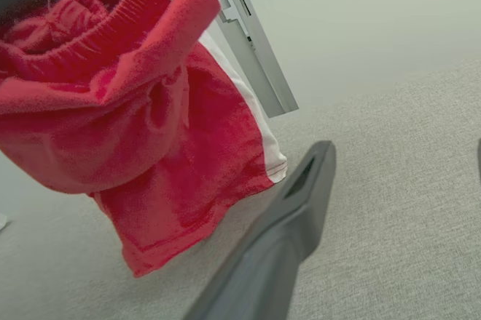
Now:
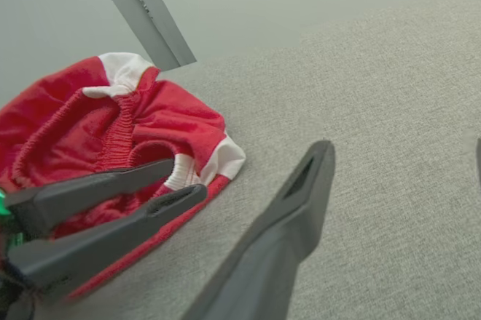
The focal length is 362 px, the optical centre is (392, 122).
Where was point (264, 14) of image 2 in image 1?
[356, 63]
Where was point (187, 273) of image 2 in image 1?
[324, 290]
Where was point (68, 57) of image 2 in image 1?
hidden
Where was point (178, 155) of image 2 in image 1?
hidden
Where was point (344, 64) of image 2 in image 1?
[442, 110]
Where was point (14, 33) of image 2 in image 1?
hidden
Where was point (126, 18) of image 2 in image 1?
[243, 69]
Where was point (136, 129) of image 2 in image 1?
moved
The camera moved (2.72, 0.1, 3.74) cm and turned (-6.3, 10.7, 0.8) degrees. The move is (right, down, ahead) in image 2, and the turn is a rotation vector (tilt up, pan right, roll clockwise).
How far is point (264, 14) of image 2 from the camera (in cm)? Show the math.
In image 1: (356, 63)
Lens distortion: small
Corrected for the turn = (356, 63) rotated by (6.3, -10.7, -0.8) degrees = (283, 19)
Disparity in x = 283 - 264 = 19 px
Pixels from centre = 283 - 392 = -109 px
Depth = (focal length · move right - pixels from centre · move ahead) / disparity = (362 · 2.72 - (-109) · 3.74) / 19 = (984.64 - (-407.66)) / 19 = 1392.3 / 19 = 73.3 cm
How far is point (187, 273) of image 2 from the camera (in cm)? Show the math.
In image 1: (324, 290)
Lens distortion: small
Corrected for the turn = (324, 290) rotated by (6.3, -10.7, -0.8) degrees = (258, 252)
Disparity in x = 258 - 187 = 71 px
Pixels from centre = 258 - 392 = -134 px
Depth = (focal length · move right - pixels from centre · move ahead) / disparity = (362 · 2.72 - (-134) · 3.74) / 71 = (984.64 - (-501.16)) / 71 = 1485.8 / 71 = 20.9 cm
